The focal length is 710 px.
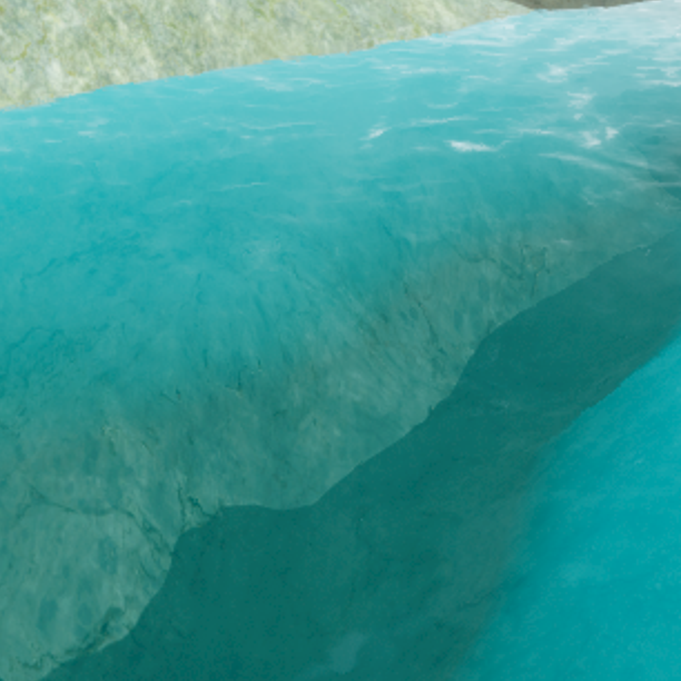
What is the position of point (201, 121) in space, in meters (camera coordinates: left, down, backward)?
(3.47, -5.47, -16.81)

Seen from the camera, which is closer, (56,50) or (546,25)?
(56,50)

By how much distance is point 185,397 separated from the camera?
45.0 ft

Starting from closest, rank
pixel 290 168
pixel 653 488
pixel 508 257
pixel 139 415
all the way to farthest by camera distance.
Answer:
1. pixel 653 488
2. pixel 139 415
3. pixel 290 168
4. pixel 508 257

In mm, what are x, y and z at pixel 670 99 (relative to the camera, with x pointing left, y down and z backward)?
(-11775, -8763, -25303)

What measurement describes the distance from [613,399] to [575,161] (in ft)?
35.4

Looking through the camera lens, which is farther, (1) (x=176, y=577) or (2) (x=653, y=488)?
(1) (x=176, y=577)

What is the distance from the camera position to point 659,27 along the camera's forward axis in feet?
82.0

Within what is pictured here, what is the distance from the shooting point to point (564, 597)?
28.1 feet

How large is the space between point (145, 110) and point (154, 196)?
2657 mm

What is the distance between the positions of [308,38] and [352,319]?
8423 mm

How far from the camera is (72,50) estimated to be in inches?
624

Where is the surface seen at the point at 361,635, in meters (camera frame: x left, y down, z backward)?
(-0.29, 4.82, -13.18)

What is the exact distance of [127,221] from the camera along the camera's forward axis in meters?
14.8

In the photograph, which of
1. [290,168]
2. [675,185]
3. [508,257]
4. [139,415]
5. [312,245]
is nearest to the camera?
[139,415]

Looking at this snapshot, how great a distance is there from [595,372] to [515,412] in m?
2.50

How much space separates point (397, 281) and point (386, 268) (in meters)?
0.44

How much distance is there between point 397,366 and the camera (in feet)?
52.7

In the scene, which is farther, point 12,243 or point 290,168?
point 290,168

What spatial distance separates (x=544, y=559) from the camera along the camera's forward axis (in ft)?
31.9

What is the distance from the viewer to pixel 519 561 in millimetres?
10552

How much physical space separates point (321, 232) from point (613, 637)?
1011cm

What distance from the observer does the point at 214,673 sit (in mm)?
13803
